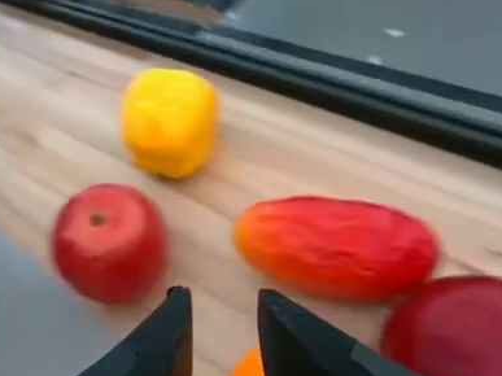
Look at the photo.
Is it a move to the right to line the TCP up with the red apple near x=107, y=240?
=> no
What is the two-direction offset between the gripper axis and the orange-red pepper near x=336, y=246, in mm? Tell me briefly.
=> Go 70 mm right and 34 mm down.
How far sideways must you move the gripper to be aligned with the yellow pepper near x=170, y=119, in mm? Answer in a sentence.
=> Laterally, the yellow pepper near x=170, y=119 lies away from the gripper tips by 26 mm left.
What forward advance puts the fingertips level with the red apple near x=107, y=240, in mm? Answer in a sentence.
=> Along where the gripper points, the separation between its tips and the red apple near x=107, y=240 is 140 mm.
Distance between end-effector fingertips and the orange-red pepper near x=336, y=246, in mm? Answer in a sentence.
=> The straight-line distance between the gripper tips and the orange-red pepper near x=336, y=246 is 143 mm.
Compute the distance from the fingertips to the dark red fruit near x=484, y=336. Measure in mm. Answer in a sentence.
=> From the end effector fingertips to the dark red fruit near x=484, y=336 it is 144 mm.
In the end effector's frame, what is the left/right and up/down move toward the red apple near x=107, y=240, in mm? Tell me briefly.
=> The gripper should go 61 mm left and 38 mm down.
